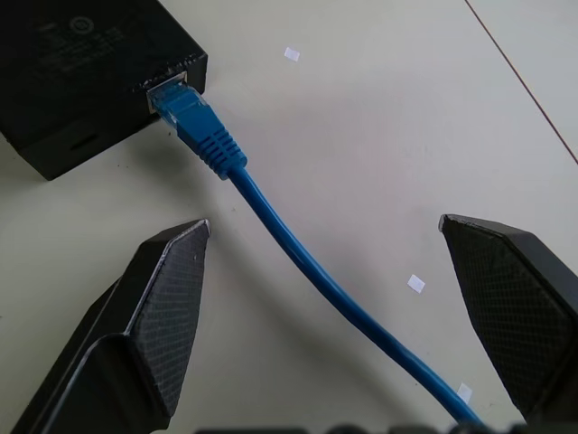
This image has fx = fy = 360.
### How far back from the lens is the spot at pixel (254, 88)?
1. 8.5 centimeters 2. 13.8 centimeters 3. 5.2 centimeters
2.

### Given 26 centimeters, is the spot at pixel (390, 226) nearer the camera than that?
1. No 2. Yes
2.

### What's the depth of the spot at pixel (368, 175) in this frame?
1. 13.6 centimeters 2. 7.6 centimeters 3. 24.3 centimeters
1.

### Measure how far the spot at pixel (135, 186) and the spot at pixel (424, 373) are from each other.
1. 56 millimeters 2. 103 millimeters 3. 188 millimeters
2.

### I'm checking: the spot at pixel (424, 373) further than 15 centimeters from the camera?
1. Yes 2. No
2.

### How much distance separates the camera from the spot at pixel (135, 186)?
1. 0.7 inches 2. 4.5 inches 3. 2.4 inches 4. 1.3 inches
2.

